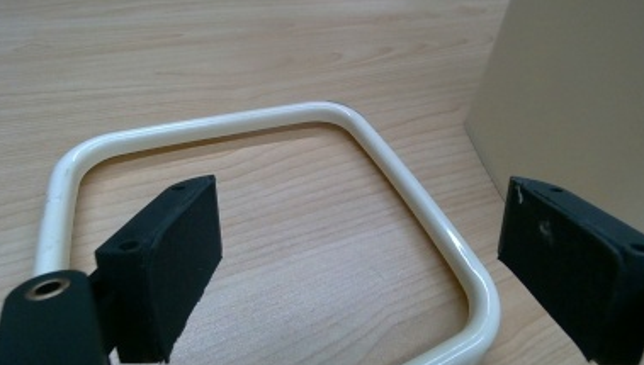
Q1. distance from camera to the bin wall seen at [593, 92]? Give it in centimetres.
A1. 15

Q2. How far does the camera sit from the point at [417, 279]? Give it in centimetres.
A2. 16

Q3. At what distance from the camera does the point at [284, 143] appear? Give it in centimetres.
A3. 21

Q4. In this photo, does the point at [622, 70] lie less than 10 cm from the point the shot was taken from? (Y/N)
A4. N

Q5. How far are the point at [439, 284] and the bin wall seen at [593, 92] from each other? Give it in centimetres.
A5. 10

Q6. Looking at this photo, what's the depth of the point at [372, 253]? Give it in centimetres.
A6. 17

